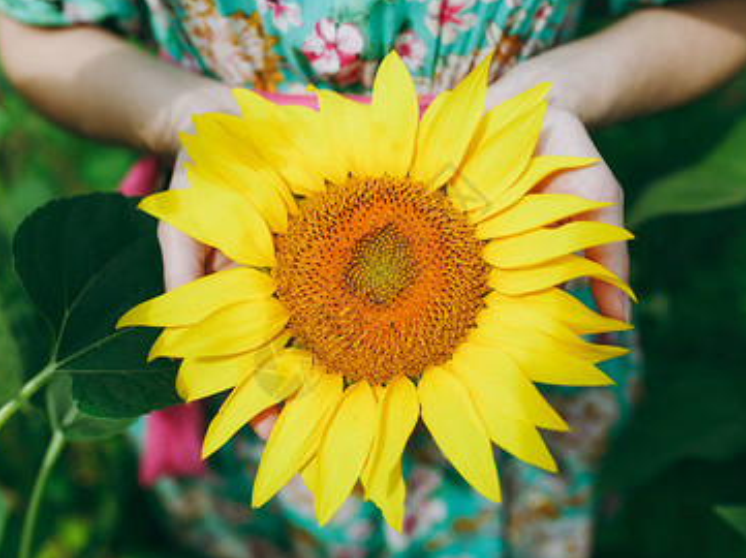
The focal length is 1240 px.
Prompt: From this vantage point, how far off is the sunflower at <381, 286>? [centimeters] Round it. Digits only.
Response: 51

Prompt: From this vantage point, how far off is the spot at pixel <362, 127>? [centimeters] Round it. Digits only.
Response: 48

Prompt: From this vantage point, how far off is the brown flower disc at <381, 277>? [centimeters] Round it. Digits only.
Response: 51

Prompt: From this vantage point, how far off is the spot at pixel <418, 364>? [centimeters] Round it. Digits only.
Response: 49

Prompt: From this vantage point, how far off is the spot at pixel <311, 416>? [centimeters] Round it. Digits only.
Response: 48

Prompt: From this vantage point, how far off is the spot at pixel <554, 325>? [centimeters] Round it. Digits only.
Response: 47

